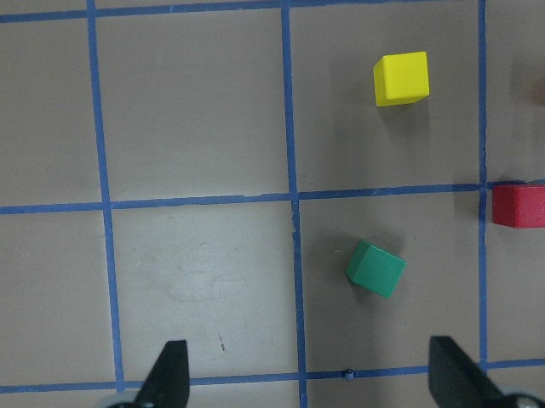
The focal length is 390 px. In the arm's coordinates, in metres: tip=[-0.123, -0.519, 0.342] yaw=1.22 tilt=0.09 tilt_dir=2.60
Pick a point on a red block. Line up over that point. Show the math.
Red block: at (517, 204)
Going straight down, the gripper lands at: (282, 242)
Offset right in the image ~ 0.270 m
Offset up in the image ~ 0.044 m
Image right, in the arm's axes = (cos(yaw), sin(yaw)) = (cos(1.22), sin(1.22)) = (0.344, 0.939)
Image up, in the arm's axes = (-sin(yaw), cos(yaw)) = (-0.939, 0.344)
Move = offset right * image right + offset up * image up = 0.270 * (0.344, 0.939) + 0.044 * (-0.939, 0.344) = (0.052, 0.269) m
New position = tip + move = (-0.123, -0.519) + (0.052, 0.269) = (-0.071, -0.250) m
Length of the move = sqrt(0.052**2 + 0.269**2) = 0.274 m
Lined up before the move (within 0.02 m)? 0.274 >= 0.02, so no
